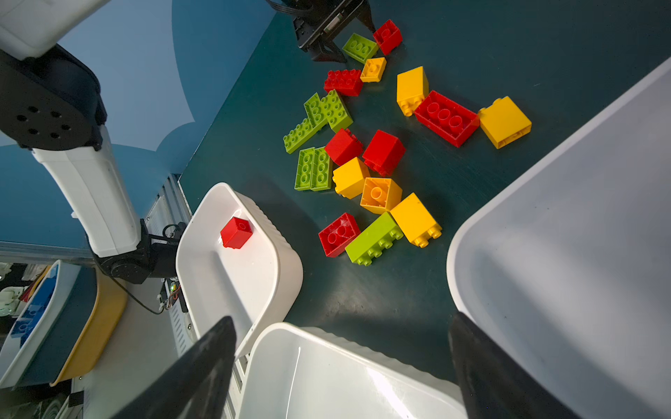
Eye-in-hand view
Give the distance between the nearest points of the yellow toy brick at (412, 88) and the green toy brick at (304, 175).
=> 15 cm
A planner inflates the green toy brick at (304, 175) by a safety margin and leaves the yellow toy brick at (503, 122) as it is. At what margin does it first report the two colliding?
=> 23 cm
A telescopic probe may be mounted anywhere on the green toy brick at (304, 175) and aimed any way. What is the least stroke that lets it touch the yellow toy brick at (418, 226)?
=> 15 cm
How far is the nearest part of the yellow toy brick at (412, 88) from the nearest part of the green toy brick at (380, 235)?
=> 13 cm
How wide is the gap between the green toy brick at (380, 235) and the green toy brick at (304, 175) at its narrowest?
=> 13 cm
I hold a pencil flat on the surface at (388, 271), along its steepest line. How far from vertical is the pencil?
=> 90 deg
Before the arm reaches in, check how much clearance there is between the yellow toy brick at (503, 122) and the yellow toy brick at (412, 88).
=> 6 cm
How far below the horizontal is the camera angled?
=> 53 deg
